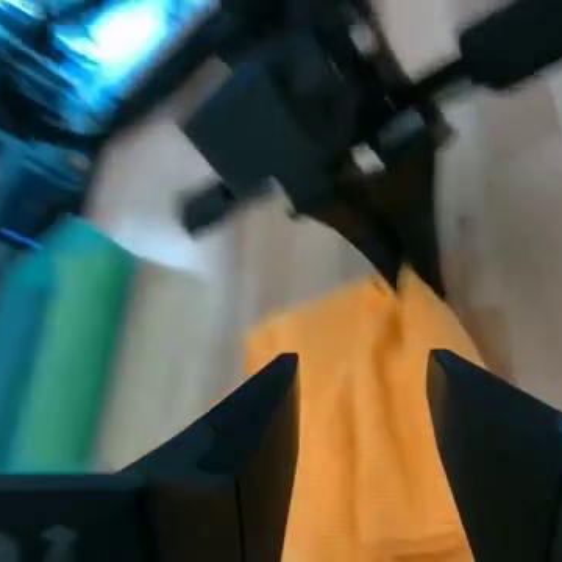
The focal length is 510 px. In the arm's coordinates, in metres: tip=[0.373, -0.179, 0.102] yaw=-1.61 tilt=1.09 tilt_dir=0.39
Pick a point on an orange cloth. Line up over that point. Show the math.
Orange cloth: at (373, 512)
Where the gripper would land: (537, 471)
Offset right in the image ≈ -0.072 m
Offset up in the image ≈ -0.006 m
Image right, in the arm's axes = (cos(yaw), sin(yaw)) = (cos(-1.61), sin(-1.61)) = (-0.039, -0.999)
Image up, in the arm's axes = (-sin(yaw), cos(yaw)) = (0.999, -0.039)
Move = offset right × image right + offset up × image up = -0.072 × (-0.039, -0.999) + (-0.006) × (0.999, -0.039) = (-0.003, 0.072) m
New position = tip + move = (0.373, -0.179) + (-0.003, 0.072) = (0.370, -0.107) m
Length of the move = √((-0.003)² + 0.072²) = 0.072 m
Lined up before the move (within 0.02 m)? 0.072 ≥ 0.02, so no
